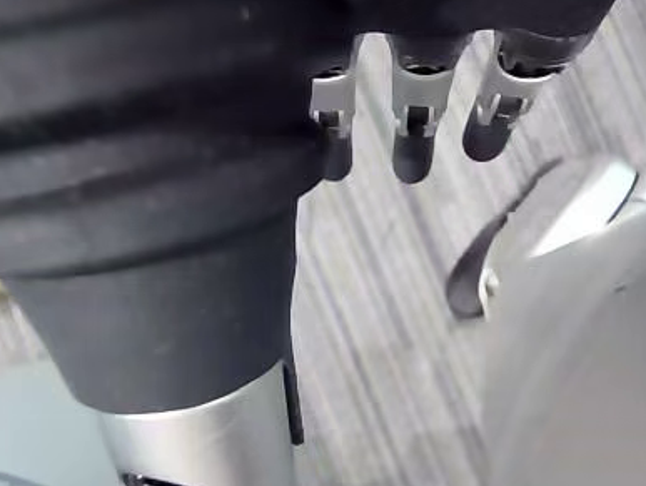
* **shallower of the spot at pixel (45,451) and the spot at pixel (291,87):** The spot at pixel (291,87)
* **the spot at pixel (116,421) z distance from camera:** 6 centimetres
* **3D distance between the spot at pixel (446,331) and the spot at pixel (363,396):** 13 centimetres
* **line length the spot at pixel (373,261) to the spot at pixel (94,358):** 54 centimetres
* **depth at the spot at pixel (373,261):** 59 centimetres
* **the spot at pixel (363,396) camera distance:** 59 centimetres
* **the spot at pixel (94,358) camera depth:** 6 centimetres
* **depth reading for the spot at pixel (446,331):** 56 centimetres
